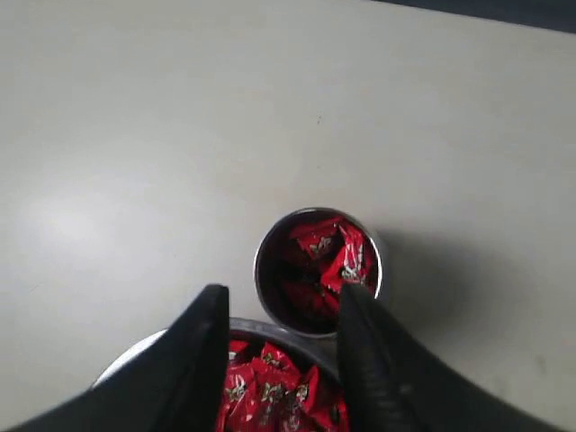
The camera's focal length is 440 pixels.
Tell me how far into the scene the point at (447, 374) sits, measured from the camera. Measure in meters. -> about 0.075 m
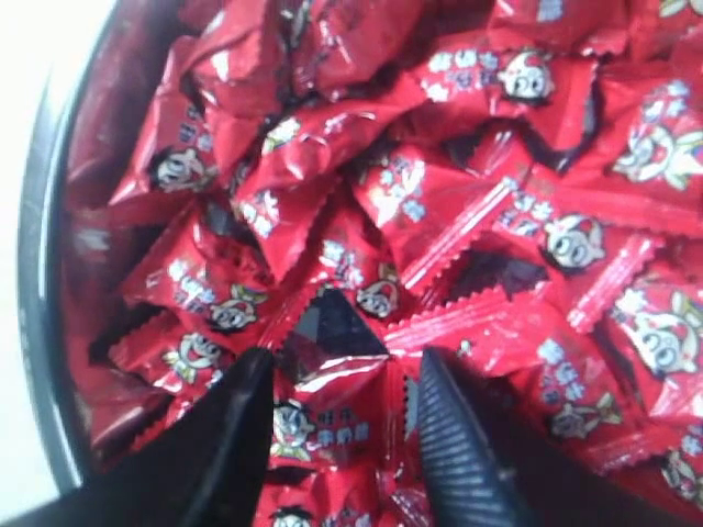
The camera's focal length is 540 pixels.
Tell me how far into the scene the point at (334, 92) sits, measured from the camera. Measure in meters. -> about 0.112 m
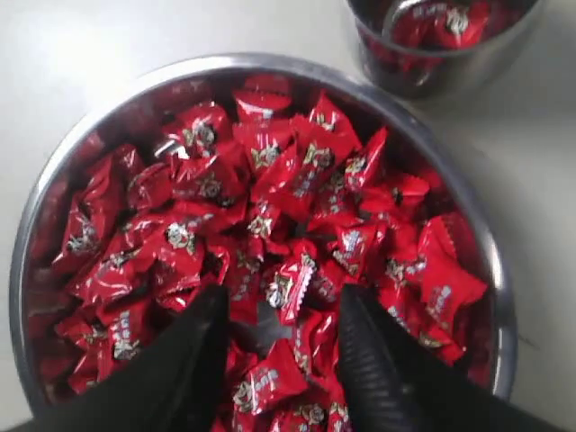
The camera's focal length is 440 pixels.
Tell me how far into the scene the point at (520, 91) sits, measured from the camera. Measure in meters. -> about 0.203 m
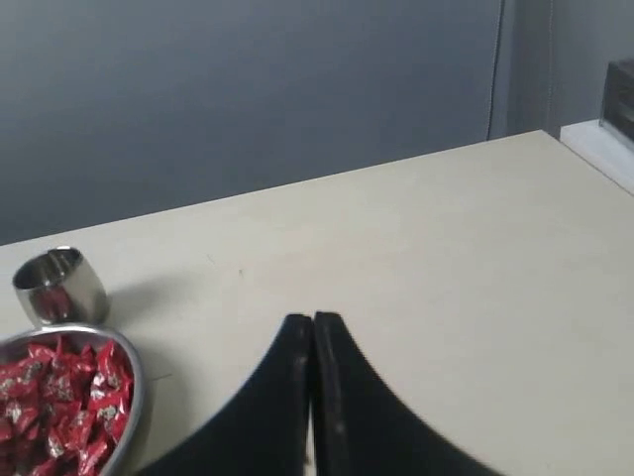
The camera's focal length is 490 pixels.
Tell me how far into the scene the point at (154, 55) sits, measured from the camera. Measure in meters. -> about 0.821 m
